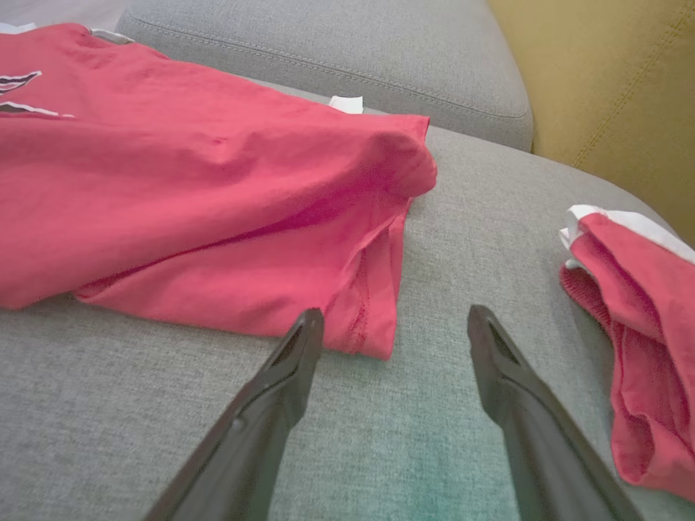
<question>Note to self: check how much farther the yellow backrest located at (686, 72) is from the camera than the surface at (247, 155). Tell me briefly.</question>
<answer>About 6.8 inches.</answer>
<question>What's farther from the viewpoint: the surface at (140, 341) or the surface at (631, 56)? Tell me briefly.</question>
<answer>The surface at (631, 56), by depth.</answer>
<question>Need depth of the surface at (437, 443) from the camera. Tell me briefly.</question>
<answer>Depth: 5.0 inches.</answer>
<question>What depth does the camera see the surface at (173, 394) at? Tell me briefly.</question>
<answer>Depth: 4.9 inches.</answer>
